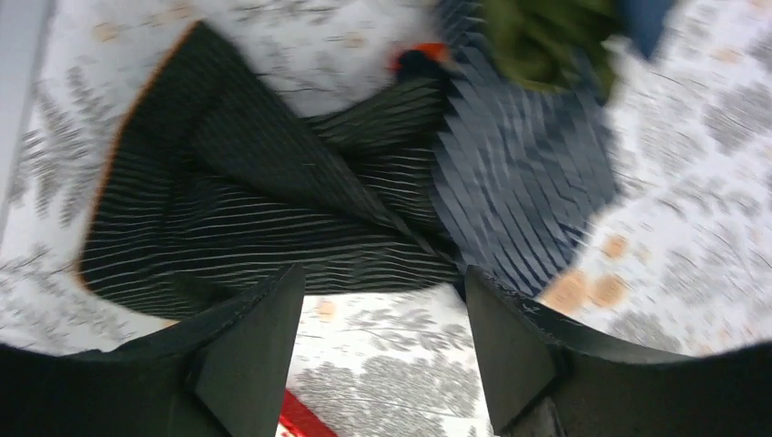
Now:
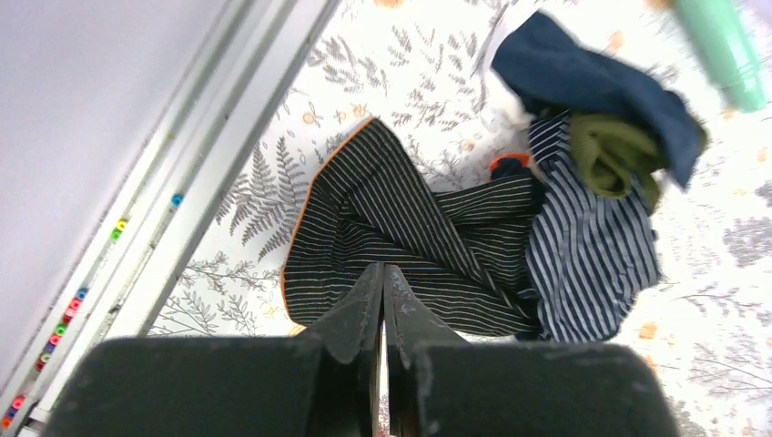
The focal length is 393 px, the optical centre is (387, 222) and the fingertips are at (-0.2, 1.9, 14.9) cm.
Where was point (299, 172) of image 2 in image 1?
[116, 116]
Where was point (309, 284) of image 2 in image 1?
[121, 280]
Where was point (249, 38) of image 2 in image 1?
out of view
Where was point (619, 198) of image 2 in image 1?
[557, 91]
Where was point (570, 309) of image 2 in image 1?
[502, 254]
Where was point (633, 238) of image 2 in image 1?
[578, 145]
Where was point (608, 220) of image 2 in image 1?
[544, 126]
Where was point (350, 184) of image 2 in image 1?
[182, 124]
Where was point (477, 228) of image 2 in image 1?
[376, 159]
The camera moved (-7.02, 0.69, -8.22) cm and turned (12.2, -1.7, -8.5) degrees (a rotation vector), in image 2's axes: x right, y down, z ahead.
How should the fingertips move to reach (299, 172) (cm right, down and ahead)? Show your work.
In image 1: (116, 116)
Lens distortion: small
With the camera's turn undone = (116, 116) rotated by (-12.2, 1.7, 8.5) degrees = (155, 168)
Parallax in x = 155 - 299 = -144 px
Pixels from centre = 155 - 387 = -232 px
Depth = (focal length * move right - pixels from centre * move ahead) / parallax = (393 * (-7.02) - (-232) * (-8.22)) / (-144) = (-2758.86 - 1907.04) / (-144) = -4665.9 / (-144) = 32.4 cm
Right of the camera = (x - centre x) * depth / focal length = (299 - 387) * 32.4 / 393 = -7.3 cm
Down from the camera = (y - centre y) * depth / focal length = (172 - 222) * 32.4 / 393 = -4.1 cm
Offset = (right, down, depth) - fingertips = (-7.3, -4.1, 32.4) - (-0.2, 1.9, 14.9) = (-7.1, -6.0, 17.5) cm
Between the fingers? no
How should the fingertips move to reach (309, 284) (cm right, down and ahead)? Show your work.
In image 1: (121, 280)
Lens distortion: small
With the camera's turn undone = (121, 280) rotated by (-12.2, 1.7, 8.5) degrees = (114, 326)
Parallax in x = 114 - 309 = -195 px
Pixels from centre = 114 - 387 = -273 px
Depth = (focal length * move right - pixels from centre * move ahead) / parallax = (393 * (-7.02) - (-273) * (-8.22)) / (-195) = (-2758.86 - 2244.06) / (-195) = -5002.92 / (-195) = 25.7 cm
Right of the camera = (x - centre x) * depth / focal length = (309 - 387) * 25.7 / 393 = -5.1 cm
Down from the camera = (y - centre y) * depth / focal length = (284 - 222) * 25.7 / 393 = 4.1 cm
Offset = (right, down, depth) - fingertips = (-5.1, 4.1, 25.7) - (-0.2, 1.9, 14.9) = (-4.9, 2.2, 10.8) cm
Between the fingers? no
